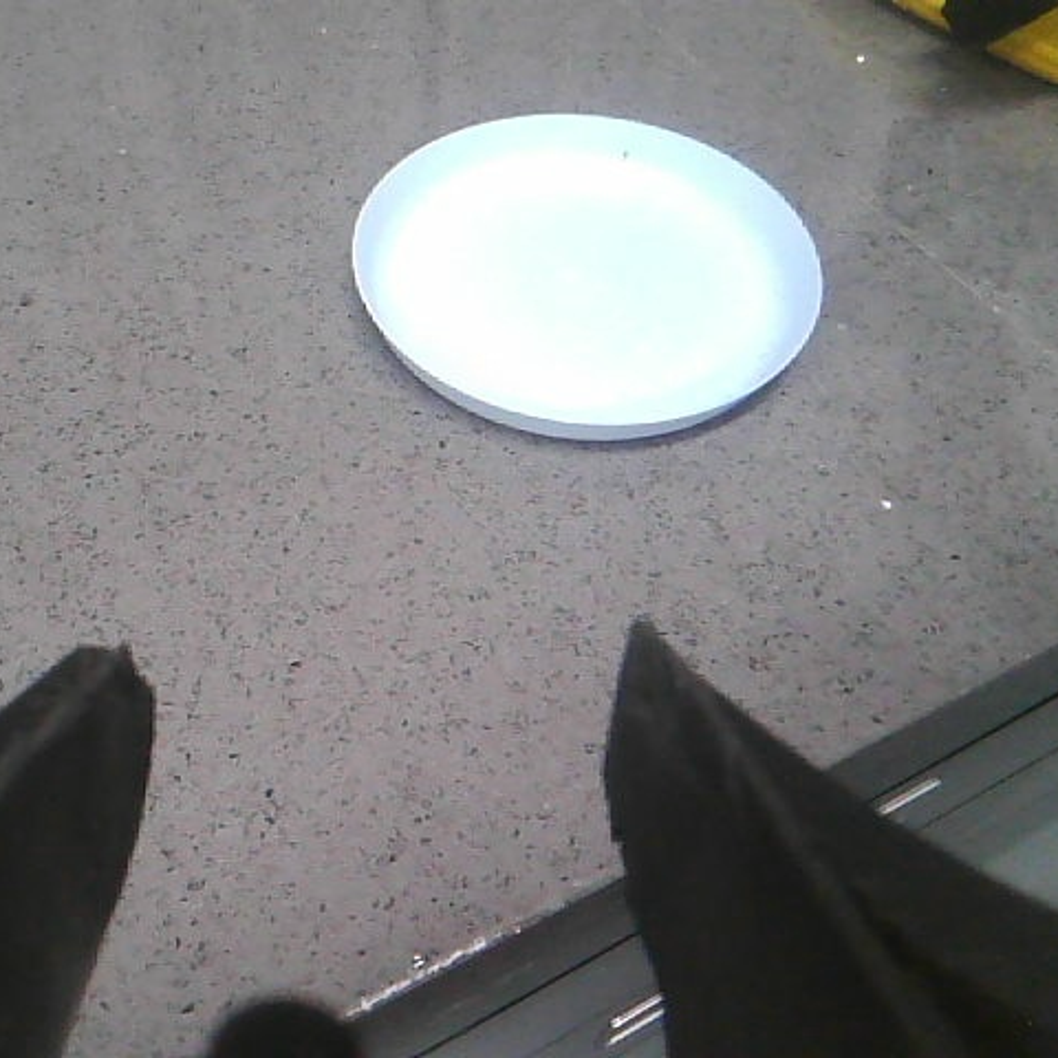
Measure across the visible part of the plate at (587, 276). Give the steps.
Actual span: about 18.0 cm
Opposite edges: (355, 277), (821, 277)
Span in the image = 821 - 355 = 466 px
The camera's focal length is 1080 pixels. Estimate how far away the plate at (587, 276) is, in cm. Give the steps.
Distance from the camera = focal length * actual span / span in the image = 1080 * 18.0 / 466 = 41.7 cm
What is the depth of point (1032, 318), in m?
0.43
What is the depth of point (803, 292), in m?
0.42
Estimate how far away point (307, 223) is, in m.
0.47
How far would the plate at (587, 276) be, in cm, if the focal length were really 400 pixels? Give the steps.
Distance from the camera = focal length * actual span / span in the image = 400 * 18.0 / 466 = 15.5 cm
